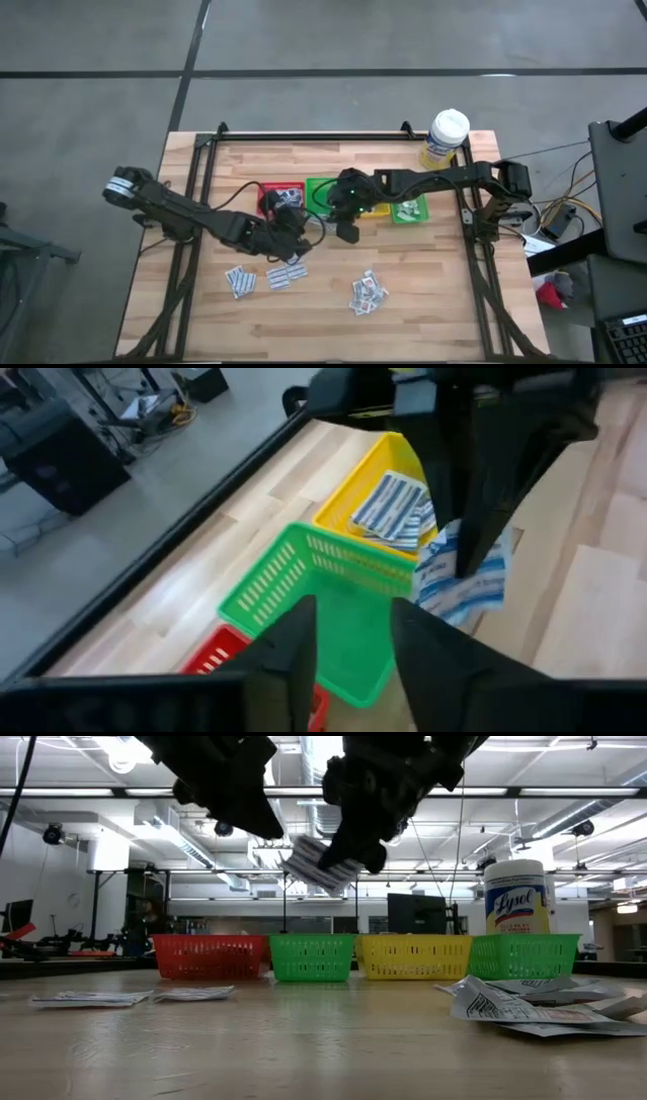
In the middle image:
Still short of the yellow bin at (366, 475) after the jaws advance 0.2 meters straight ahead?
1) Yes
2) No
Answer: 1)
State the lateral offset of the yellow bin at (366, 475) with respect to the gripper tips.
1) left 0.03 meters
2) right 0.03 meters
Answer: 2)
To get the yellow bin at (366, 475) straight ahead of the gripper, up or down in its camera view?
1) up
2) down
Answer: 1)
